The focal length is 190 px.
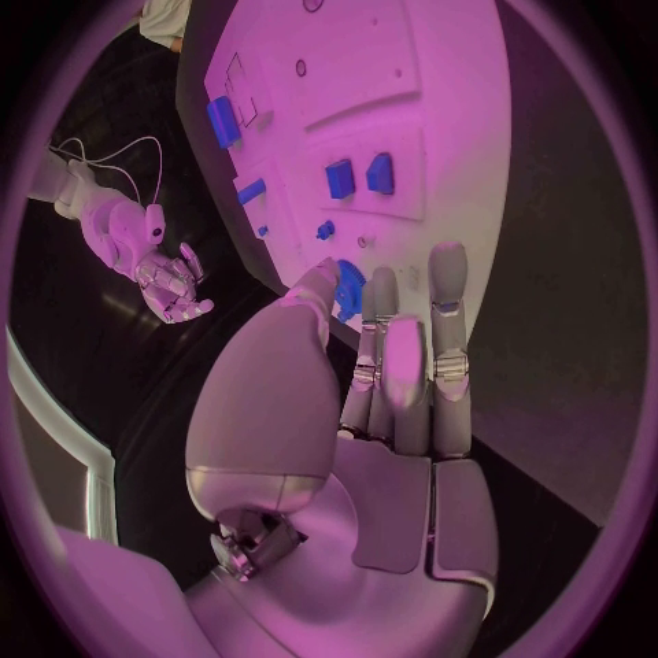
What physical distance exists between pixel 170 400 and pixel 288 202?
1.106 m

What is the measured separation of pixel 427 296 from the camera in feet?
0.506

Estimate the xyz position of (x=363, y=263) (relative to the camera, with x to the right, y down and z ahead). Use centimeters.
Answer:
(3.5, -5.7, 19.4)

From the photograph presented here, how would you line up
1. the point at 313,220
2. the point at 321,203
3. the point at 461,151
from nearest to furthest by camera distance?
the point at 461,151 → the point at 321,203 → the point at 313,220

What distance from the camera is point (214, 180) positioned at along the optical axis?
0.366 m

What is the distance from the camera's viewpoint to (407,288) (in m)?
0.167

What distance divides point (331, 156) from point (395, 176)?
5.9cm

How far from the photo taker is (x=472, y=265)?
107 millimetres

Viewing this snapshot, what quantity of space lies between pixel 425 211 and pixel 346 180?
62 millimetres

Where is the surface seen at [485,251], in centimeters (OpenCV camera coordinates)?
(10.2, -4.2, 9.4)

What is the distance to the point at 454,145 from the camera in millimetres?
72

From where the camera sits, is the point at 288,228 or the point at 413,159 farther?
the point at 288,228

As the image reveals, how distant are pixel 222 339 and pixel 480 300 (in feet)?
3.640

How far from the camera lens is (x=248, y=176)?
0.740ft

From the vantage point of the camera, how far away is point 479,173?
0.071 metres

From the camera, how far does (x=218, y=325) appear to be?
38.77 inches

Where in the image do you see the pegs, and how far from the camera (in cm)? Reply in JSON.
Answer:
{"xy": [383, 174], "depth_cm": 10.0}

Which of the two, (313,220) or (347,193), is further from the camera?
(313,220)
